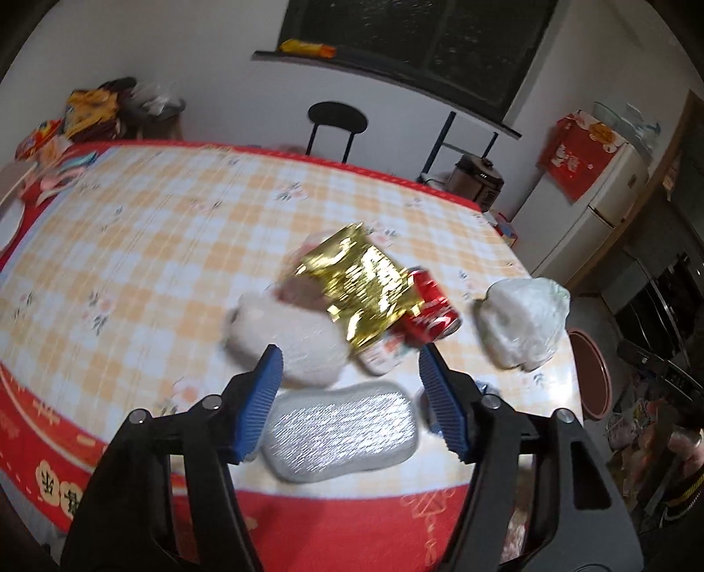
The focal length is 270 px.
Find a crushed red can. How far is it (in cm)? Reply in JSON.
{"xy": [438, 320], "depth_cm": 30.8}
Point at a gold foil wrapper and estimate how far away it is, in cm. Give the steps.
Pixel: (370, 291)
Endpoints: (327, 239), (391, 325)
Size in the image = sqrt((391 - 327)^2 + (325 - 239)^2) = 107 px
Real size ≈ 12.0 cm
Distance from the camera = focal length * real size / size in the image = 270 * 12.0 / 107 = 30.3 cm
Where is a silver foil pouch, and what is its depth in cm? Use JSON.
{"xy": [319, 434], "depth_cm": 22.3}
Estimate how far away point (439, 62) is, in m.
1.08
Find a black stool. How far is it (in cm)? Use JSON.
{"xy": [333, 114], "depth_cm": 93.6}
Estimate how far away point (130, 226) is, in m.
0.32
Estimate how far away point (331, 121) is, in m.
0.96
